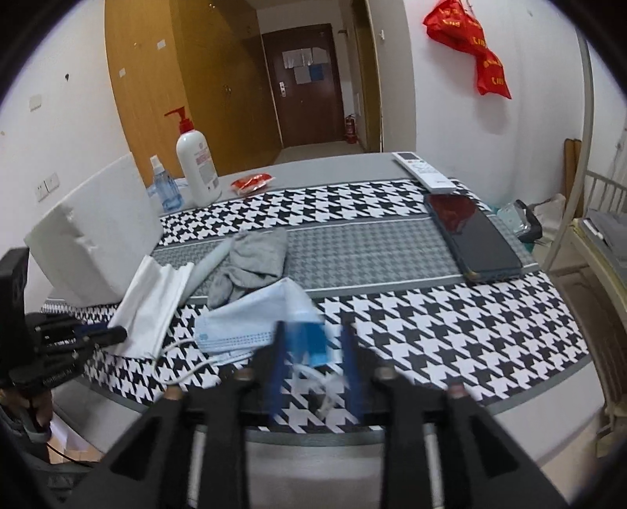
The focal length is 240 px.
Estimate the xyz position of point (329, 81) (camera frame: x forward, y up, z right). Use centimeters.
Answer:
(279.1, 276.1, 23.5)

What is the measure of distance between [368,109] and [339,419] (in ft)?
9.28

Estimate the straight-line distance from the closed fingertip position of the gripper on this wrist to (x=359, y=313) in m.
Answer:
0.07

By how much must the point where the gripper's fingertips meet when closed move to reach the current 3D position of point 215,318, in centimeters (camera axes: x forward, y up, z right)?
(5.0, -0.5, -8.1)

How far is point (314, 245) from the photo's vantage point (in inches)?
10.58

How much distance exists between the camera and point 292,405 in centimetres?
14.3

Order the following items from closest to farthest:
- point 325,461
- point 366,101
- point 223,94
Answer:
point 325,461, point 223,94, point 366,101

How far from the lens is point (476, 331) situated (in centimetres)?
15.7

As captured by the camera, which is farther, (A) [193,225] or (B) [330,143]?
(B) [330,143]

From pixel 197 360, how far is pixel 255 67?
3324 mm

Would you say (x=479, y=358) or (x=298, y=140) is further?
(x=298, y=140)

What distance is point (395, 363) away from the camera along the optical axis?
0.505ft

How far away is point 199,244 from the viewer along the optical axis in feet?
1.02

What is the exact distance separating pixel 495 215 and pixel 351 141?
3498 mm

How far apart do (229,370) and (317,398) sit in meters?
0.07

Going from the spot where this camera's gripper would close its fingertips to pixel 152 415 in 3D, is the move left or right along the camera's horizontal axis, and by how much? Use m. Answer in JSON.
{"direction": "left", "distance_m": 0.050}

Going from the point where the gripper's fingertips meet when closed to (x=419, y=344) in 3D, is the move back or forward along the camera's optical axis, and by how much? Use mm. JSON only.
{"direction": "forward", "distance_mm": 32}

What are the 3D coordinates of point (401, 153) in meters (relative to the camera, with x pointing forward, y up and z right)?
(0.437, 0.236, 0.182)

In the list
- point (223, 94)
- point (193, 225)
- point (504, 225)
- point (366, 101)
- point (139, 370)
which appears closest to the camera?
point (139, 370)

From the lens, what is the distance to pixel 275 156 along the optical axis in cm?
305.9

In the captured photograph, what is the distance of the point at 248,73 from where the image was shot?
1966mm

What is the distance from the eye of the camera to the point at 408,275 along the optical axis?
0.21 m

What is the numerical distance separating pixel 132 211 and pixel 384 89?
1869 millimetres

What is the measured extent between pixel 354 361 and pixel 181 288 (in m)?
0.21

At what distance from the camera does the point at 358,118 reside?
9.091 ft

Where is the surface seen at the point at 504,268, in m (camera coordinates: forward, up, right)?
(0.182, -0.001, 0.187)

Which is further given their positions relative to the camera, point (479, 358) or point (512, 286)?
point (512, 286)
